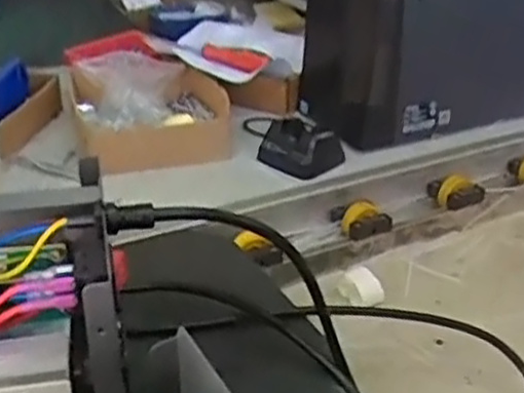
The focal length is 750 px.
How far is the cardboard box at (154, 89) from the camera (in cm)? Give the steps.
Opposite edges: (74, 111), (230, 111)
Actual span ≈ 20.2 cm
Apparent span = 230 - 74 = 156 px
Depth = focal length * actual span / apparent span = 750 * 20.2 / 156 = 97.1 cm
